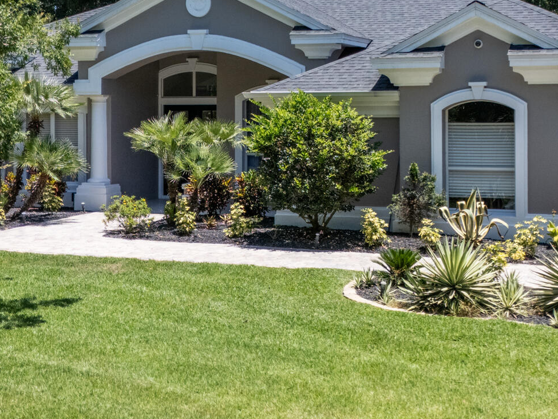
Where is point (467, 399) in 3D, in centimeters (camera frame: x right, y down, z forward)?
(161, 159, 704)

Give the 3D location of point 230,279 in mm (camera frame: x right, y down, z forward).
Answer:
(-701, 982, 12092)

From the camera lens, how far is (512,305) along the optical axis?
1012 cm

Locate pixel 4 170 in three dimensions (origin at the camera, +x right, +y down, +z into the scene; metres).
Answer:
(-7.05, -1.06, 21.17)

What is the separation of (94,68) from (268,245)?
7262mm

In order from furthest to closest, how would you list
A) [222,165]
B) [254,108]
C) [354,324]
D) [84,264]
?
[254,108]
[222,165]
[84,264]
[354,324]

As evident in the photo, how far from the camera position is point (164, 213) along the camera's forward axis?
18.8 m

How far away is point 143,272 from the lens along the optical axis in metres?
12.6

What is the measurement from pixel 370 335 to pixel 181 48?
11.7m

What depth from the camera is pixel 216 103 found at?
21198 mm

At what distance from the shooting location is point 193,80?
21.8 meters

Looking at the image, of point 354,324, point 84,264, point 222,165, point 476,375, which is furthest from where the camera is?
point 222,165

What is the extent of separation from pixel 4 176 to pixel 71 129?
2.04 meters

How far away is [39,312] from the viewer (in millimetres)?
10293

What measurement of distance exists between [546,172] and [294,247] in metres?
4.86

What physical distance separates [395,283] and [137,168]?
478 inches

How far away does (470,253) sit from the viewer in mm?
10593

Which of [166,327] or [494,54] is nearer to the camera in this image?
[166,327]

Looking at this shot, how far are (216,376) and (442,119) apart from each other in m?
9.03

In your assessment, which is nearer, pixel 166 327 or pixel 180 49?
pixel 166 327

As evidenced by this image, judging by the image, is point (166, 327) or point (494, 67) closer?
point (166, 327)

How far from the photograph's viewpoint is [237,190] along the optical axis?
663 inches

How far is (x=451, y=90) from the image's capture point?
49.5ft
